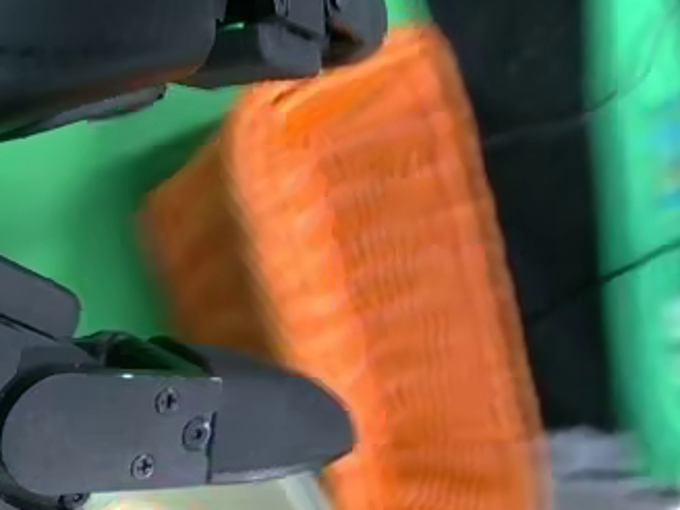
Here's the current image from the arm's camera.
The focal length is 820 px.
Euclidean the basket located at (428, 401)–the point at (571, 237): 48 cm
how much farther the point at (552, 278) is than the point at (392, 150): 49 cm
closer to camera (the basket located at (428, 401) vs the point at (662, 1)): the basket located at (428, 401)
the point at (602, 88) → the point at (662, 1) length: 19 cm
